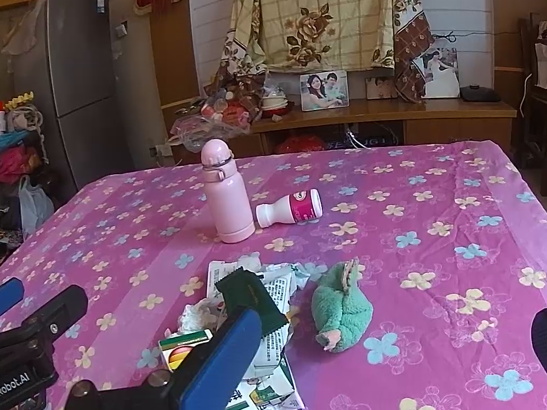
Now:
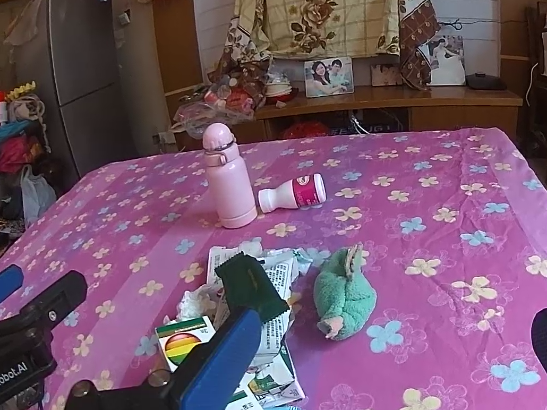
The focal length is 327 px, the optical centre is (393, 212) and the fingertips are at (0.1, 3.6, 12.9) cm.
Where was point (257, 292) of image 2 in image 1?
[257, 306]
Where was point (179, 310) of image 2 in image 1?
[180, 323]
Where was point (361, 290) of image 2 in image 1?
[358, 303]
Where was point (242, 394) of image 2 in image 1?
[244, 405]
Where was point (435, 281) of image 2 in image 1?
[430, 294]
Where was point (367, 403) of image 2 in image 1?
out of view
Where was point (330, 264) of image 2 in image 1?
[327, 279]
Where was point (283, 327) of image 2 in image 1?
[283, 340]
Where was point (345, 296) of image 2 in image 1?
[342, 309]
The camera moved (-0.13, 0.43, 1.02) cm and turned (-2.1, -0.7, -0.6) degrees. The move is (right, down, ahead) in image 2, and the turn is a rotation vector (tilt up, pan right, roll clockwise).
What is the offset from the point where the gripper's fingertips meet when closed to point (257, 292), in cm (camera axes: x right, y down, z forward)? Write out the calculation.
Match in image 1: (257, 306)
Lens distortion: too large to triangulate
Depth: about 25.3 cm
Right of the camera: about -11.4 cm
Down from the camera: about 6.7 cm
Offset = (right, down, depth) - fingertips = (-11.4, 6.7, 25.3) - (0.1, 3.6, 12.9) = (-11.5, 3.1, 12.4) cm
Would closing now pinch that exact spot? no
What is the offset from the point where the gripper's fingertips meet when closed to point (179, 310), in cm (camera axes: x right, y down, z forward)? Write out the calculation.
Match in image 1: (180, 323)
Lens distortion: too large to triangulate
Depth: about 26.9 cm
Right of the camera: about -21.7 cm
Down from the camera: about 9.9 cm
Offset = (right, down, depth) - fingertips = (-21.7, 9.9, 26.9) - (0.1, 3.6, 12.9) = (-21.8, 6.3, 14.0) cm
Would closing now pinch that exact spot? no
